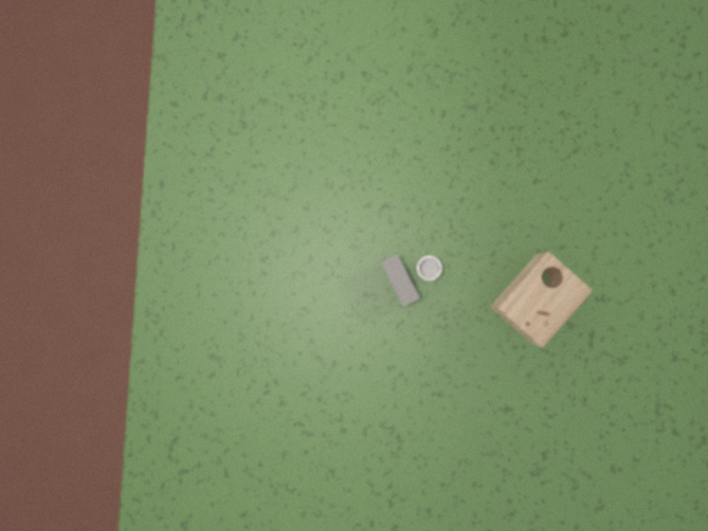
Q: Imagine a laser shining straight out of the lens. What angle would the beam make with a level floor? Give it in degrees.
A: 84 degrees.
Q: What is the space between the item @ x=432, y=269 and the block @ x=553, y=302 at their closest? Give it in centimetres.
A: 9.6 cm.
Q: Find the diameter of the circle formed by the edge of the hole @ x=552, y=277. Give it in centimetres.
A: 3.1 cm.
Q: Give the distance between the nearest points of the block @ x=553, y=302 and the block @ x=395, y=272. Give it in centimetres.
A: 11.3 cm.
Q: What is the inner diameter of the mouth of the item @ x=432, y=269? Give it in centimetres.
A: 3.2 cm.
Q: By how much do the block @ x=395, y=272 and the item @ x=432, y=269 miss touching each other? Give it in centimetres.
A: 1.6 cm.
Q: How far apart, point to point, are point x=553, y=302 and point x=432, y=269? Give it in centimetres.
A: 18.7 cm.
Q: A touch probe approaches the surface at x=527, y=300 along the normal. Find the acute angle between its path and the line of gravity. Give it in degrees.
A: 0 degrees.
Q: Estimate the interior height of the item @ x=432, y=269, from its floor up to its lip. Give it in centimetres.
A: 3.5 cm.
